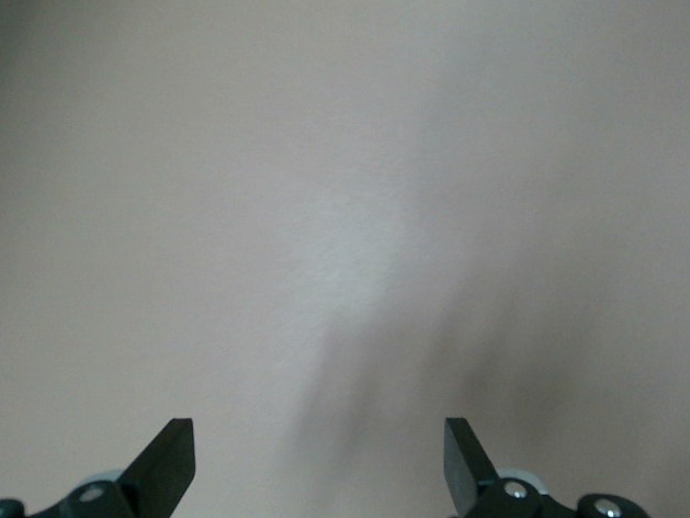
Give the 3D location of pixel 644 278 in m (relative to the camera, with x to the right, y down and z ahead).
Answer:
(0.164, 0.011, 0.230)

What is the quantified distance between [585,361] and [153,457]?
217 mm

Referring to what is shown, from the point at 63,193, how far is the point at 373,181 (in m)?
0.20

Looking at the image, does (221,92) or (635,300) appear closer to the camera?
(635,300)

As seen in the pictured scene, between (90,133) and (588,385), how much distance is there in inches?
13.28

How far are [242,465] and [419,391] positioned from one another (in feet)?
0.37

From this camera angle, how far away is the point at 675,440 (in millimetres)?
223

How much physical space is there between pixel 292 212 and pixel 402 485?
0.558 feet

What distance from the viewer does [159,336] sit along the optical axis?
0.856 feet

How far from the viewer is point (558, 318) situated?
234 mm

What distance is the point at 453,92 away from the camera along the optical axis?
24.9 cm

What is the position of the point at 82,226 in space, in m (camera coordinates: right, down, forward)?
(-0.168, -0.021, 0.271)

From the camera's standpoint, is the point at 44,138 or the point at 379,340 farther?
the point at 44,138

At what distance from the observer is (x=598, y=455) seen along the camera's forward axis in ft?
0.74

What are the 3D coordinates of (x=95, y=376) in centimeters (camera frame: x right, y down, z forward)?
(-15.6, 7.4, 26.4)

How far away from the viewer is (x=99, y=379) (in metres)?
0.26

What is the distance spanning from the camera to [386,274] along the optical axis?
247 millimetres

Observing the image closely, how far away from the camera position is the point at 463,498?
0.12m

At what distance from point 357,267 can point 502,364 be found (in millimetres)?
99

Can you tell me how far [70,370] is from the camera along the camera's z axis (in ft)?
0.87

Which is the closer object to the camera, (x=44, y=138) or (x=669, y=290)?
(x=669, y=290)
